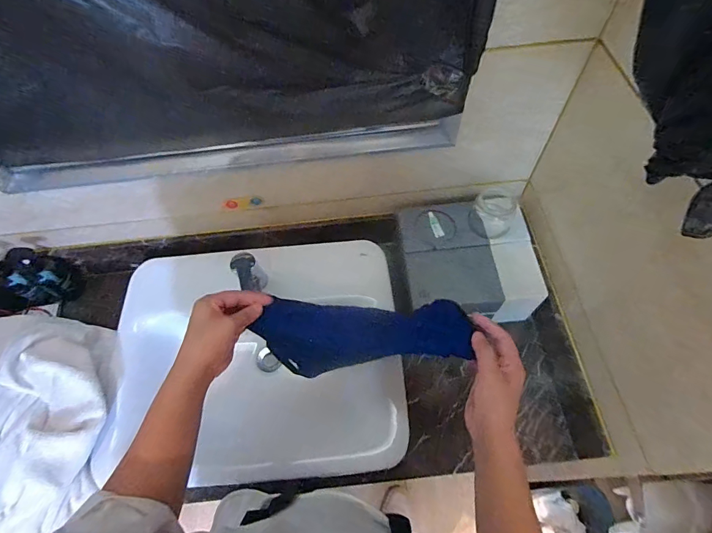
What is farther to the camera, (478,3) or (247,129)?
(247,129)

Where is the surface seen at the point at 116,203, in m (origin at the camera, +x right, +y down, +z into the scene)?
(-0.463, -0.121, 0.769)

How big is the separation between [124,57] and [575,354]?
860mm

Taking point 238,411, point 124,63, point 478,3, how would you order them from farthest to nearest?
point 238,411
point 124,63
point 478,3

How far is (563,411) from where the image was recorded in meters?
0.74

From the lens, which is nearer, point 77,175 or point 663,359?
point 663,359

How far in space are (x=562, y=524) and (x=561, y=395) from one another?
0.65 m

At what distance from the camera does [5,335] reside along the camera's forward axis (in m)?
0.73

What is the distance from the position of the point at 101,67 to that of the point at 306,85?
294 millimetres

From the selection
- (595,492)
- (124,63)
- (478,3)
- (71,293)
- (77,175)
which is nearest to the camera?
(478,3)

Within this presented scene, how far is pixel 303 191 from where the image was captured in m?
0.85

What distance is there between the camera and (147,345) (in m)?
0.77

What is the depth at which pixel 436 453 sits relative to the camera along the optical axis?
0.75m

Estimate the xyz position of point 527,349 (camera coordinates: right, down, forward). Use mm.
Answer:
(358, 173, 831)

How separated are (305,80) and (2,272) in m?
0.74

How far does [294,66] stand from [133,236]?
54.3 cm

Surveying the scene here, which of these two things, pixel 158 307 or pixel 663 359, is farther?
pixel 158 307

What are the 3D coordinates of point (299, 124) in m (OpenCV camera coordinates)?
(-0.085, -0.213, 0.598)

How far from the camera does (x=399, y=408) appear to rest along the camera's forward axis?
700mm

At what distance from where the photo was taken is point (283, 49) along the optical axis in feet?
1.68

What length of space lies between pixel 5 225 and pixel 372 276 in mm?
726

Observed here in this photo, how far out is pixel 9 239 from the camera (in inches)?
31.40

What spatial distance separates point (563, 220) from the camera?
0.73 metres
